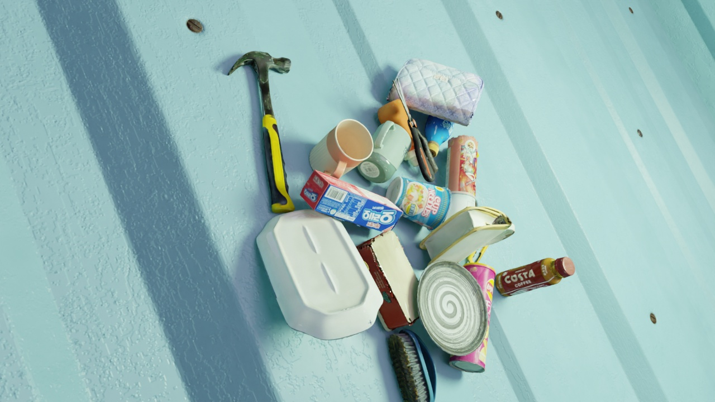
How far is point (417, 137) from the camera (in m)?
1.043
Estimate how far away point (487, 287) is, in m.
0.995
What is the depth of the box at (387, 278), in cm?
94.1
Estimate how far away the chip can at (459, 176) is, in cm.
112.9
